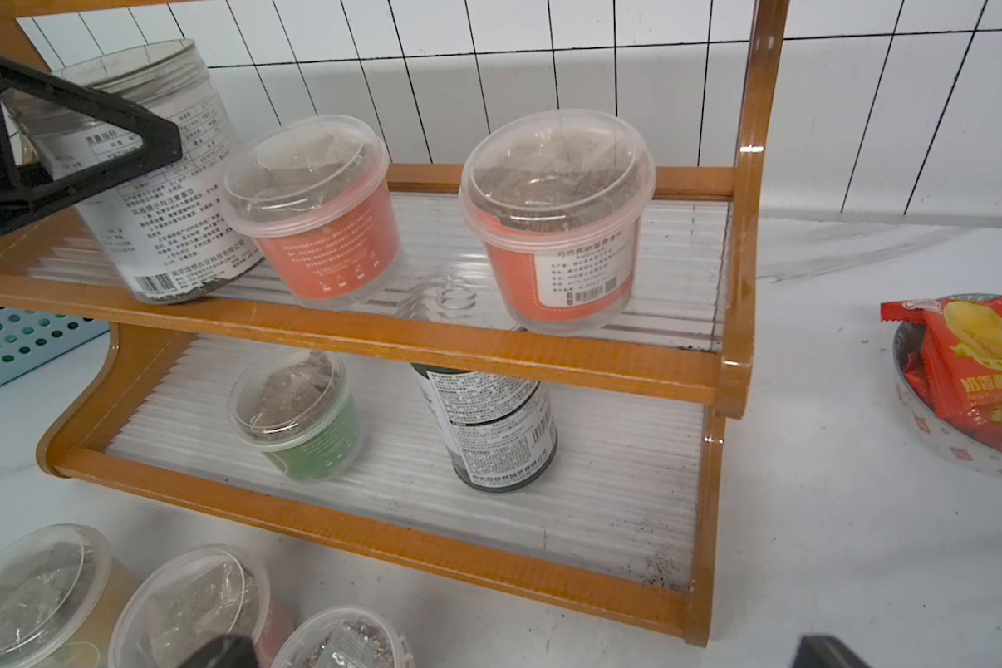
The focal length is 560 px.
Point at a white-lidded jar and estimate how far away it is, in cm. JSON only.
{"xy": [559, 175], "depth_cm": 22.5}
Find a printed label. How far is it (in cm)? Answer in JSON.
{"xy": [582, 276], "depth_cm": 22.5}
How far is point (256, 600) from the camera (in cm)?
29.8
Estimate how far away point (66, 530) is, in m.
0.342
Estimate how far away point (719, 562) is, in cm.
33.1
